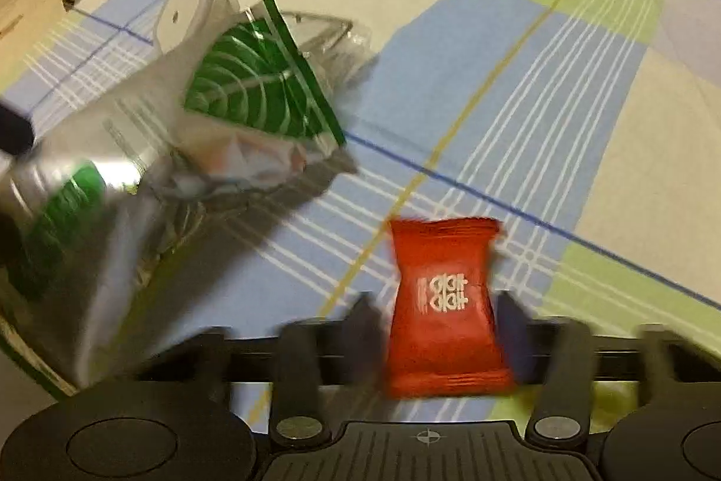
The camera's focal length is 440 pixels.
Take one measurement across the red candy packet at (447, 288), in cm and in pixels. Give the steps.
True size ≈ 6.5 cm
Endpoints: (447, 220), (449, 394)
Size in the image = sqrt((449 - 447)^2 + (394 - 220)^2) = 174 px
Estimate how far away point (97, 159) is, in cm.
12.5
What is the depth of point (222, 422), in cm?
5.4
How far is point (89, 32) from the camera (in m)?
0.282
